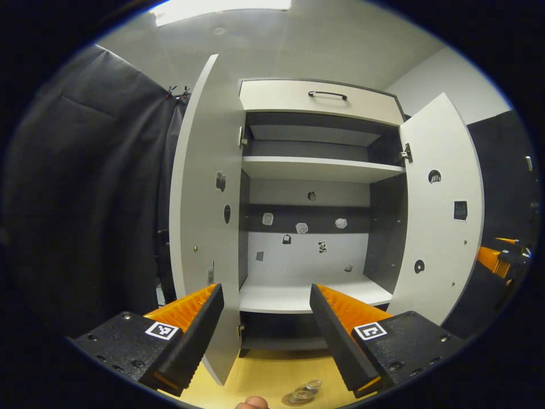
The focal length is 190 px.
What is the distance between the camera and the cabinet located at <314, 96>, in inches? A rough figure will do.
16 in.
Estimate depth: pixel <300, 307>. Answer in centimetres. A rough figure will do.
42 cm.
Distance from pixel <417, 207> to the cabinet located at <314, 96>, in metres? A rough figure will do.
0.44 m.
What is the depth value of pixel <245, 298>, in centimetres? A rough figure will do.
46 cm.
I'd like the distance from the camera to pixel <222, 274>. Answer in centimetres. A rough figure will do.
29 cm.
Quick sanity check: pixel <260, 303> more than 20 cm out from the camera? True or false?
True.
